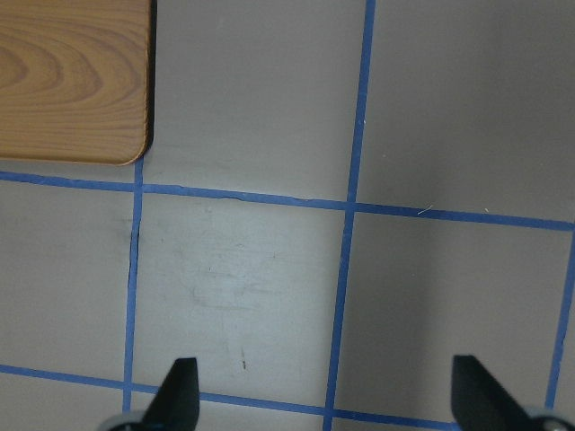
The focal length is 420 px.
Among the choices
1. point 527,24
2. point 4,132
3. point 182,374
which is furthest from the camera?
point 4,132

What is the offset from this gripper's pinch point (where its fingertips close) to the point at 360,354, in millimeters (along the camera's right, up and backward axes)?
(66, -99, -309)

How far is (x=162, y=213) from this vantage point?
1.550 ft

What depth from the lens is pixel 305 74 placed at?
446mm

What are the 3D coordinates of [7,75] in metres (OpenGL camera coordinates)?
(-0.323, 0.158, -0.470)

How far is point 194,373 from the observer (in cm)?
14.1

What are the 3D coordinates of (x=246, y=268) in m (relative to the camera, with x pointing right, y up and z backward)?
(-0.051, -0.060, -0.470)

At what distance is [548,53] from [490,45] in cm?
6.0

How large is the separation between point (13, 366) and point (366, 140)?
19.73 inches

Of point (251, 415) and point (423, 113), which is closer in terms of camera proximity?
point (423, 113)

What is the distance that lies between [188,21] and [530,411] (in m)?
0.572

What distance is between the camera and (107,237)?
1.576 ft

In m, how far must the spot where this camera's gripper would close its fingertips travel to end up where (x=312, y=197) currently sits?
0.307

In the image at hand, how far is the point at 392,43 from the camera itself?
436 millimetres

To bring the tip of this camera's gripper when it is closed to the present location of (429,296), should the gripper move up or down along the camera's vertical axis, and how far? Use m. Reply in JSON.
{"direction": "down", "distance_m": 0.032}

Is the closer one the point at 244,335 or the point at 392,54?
the point at 392,54

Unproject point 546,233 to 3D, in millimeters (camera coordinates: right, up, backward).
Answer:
(271, -19, -441)

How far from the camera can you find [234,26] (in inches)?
17.62

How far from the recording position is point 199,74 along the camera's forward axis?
1.493 ft

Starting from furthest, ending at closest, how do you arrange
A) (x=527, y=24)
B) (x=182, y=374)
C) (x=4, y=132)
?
(x=4, y=132), (x=527, y=24), (x=182, y=374)

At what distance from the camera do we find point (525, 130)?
1.422 ft

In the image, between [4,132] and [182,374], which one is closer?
[182,374]

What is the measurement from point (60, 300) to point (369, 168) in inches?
15.42

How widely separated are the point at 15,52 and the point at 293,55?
0.315 m

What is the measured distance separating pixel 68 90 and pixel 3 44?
3.67 inches

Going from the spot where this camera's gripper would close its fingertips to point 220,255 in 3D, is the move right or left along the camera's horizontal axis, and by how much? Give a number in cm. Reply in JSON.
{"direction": "left", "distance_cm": 9.2}

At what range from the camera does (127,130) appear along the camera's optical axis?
46.3 centimetres
